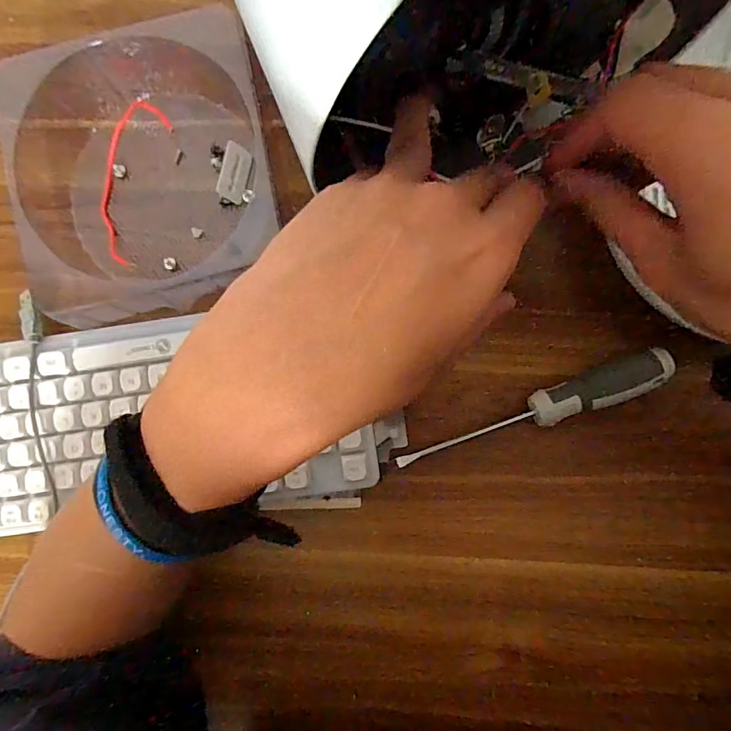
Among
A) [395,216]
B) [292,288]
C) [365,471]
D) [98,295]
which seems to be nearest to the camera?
[292,288]

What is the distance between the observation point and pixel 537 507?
31.5 cm

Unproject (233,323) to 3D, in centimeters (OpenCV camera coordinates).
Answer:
(-3.9, -1.2, 13.8)

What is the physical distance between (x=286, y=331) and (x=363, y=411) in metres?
0.035

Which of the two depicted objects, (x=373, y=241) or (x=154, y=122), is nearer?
(x=373, y=241)

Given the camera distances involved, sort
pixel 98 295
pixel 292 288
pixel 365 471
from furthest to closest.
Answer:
pixel 98 295 → pixel 365 471 → pixel 292 288

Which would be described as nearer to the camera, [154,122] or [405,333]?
[405,333]

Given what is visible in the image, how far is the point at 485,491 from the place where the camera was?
31.6cm

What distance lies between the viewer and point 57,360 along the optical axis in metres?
0.312

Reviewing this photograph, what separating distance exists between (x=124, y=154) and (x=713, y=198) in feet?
1.155

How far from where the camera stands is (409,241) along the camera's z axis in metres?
0.158

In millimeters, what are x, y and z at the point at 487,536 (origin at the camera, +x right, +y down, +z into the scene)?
(83, 117, 313)

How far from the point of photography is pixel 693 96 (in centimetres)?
16.3

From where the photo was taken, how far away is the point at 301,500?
299mm

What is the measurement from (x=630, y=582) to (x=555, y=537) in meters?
0.056

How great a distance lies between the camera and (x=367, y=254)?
0.152 metres

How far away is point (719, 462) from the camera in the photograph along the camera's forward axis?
12.30 inches

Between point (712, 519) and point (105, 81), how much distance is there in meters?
0.506

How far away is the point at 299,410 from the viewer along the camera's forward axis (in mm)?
136

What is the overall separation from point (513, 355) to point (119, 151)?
0.313 m

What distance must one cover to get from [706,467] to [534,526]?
4.75 inches

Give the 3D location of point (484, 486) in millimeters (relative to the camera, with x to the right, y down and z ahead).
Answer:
(81, 83, 316)

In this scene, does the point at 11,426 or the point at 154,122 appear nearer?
the point at 11,426
